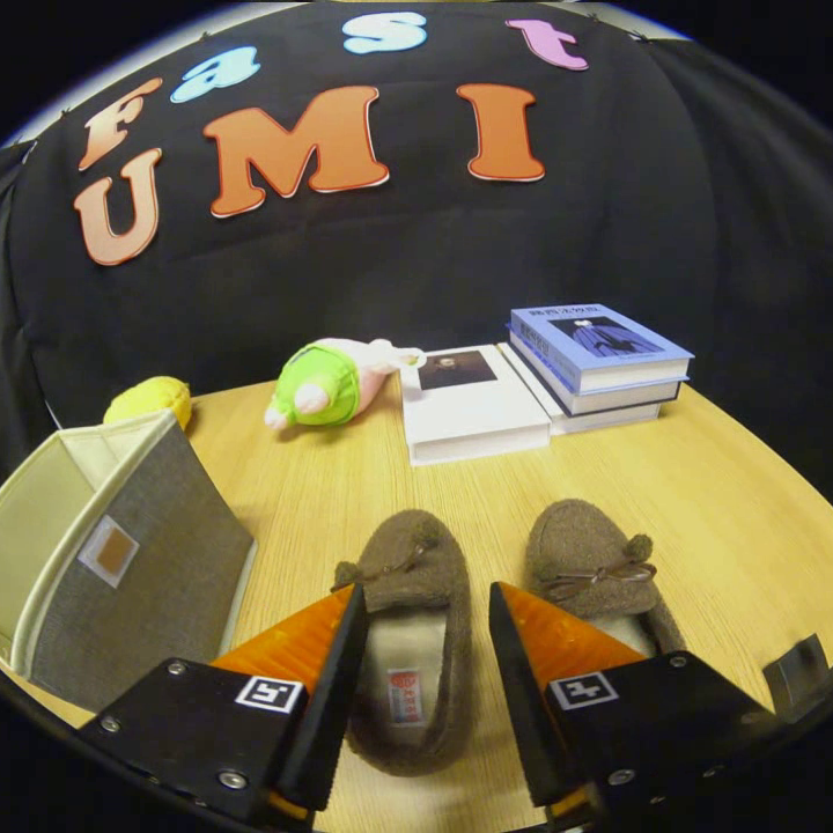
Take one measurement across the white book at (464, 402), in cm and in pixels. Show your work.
Physical size: about 15.4 cm
Edge pixels: (403, 411), (531, 394)
Size in the image = sqrt((531 - 403)^2 + (411 - 394)^2) = 129 px
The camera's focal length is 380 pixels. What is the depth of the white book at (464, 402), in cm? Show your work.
Depth = focal length * physical size / size in the image = 380 * 15.4 / 129 = 45.4 cm
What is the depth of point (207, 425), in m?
0.563
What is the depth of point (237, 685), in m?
0.060
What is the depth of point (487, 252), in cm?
65.1
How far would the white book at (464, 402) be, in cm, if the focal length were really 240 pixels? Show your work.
Depth = focal length * physical size / size in the image = 240 * 15.4 / 129 = 28.7 cm
